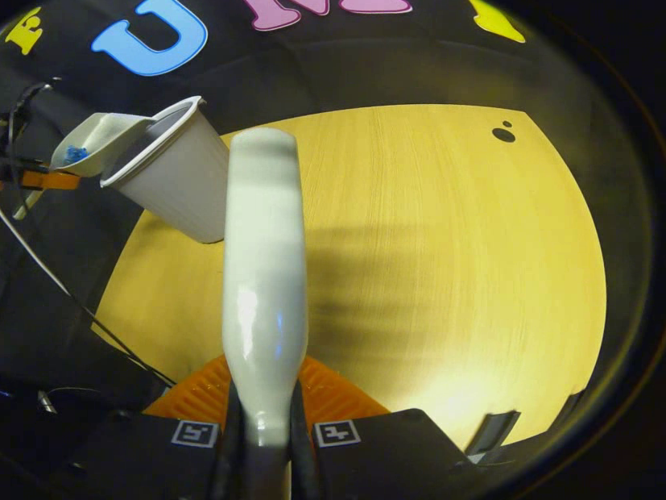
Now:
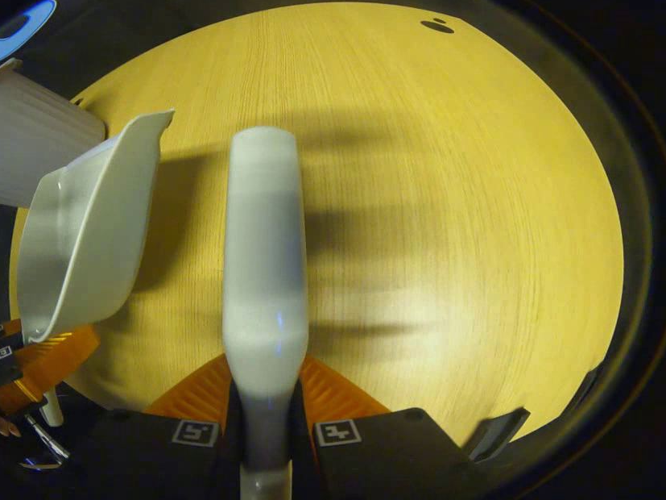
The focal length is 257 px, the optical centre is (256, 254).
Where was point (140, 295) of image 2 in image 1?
hidden
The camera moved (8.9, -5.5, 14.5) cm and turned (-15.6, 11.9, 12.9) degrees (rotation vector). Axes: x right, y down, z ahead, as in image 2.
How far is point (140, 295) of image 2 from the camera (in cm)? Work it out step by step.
Same point in image 1: hidden, so can't triangulate
Depth by eye ~ 22.1 cm
